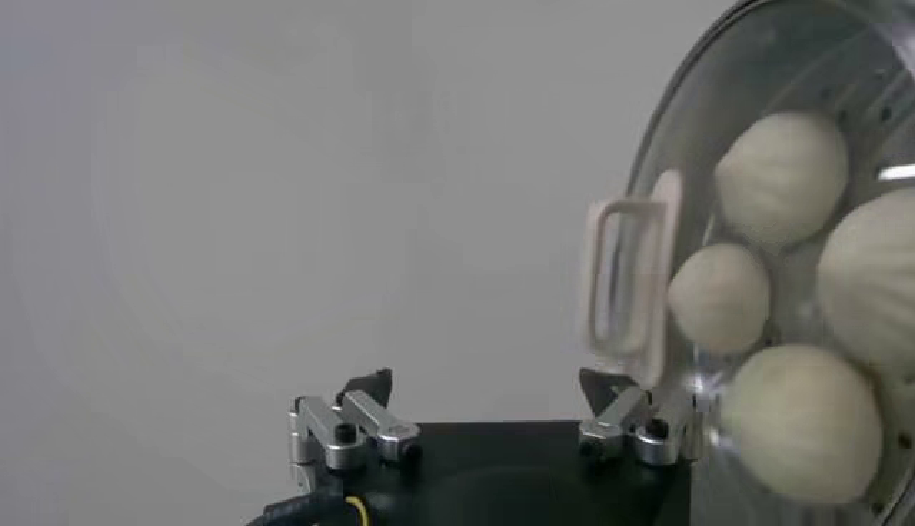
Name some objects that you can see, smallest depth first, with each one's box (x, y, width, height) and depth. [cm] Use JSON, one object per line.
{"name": "white steamed bun", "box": [818, 189, 97, 187], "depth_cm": 17.7}
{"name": "white steamed bun", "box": [721, 344, 161, 161], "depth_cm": 22.2}
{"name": "white steamed bun", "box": [715, 113, 134, 137], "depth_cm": 25.4}
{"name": "white steamed bun", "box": [668, 244, 101, 110], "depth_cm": 30.9}

